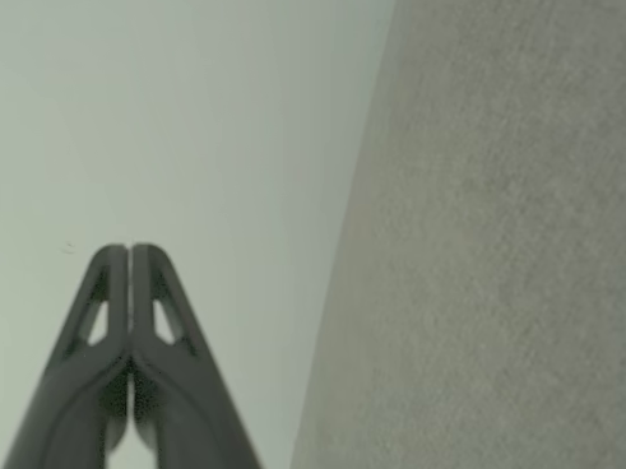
farther from camera (the point at (347, 459) vs the point at (8, 28)) = the point at (8, 28)
the point at (23, 156) camera range = 61cm
distance camera to the point at (295, 137) = 67cm
